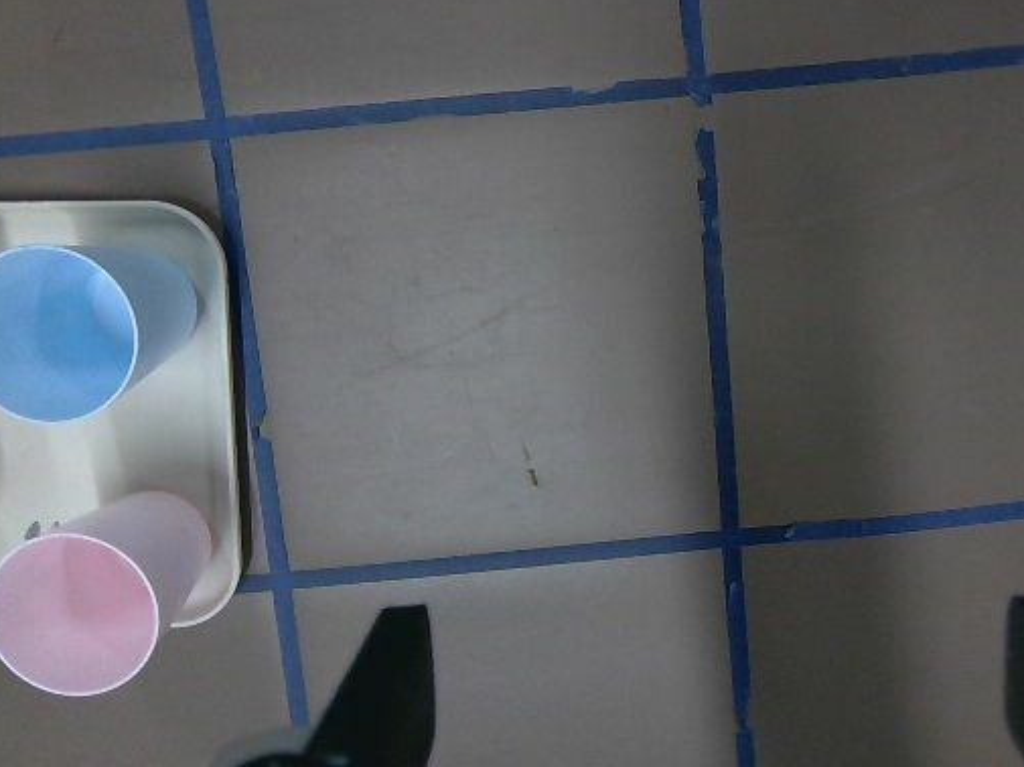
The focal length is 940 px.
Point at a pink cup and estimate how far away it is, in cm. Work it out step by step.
Location: (82, 599)
Edges: (69, 521), (139, 670)
Size in pixels = sqrt((139 - 69)^2 + (670 - 521)^2) = 165 px
Physical size ≈ 7.6 cm
Distance = focal length * physical size / size in pixels = 940 * 7.6 / 165 = 43.3 cm
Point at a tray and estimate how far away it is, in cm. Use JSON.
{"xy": [169, 437], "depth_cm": 49.1}
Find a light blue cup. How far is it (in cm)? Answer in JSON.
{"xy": [82, 319], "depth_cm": 46.7}
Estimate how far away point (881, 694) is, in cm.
52.5
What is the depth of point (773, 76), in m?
0.474
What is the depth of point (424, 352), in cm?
48.9
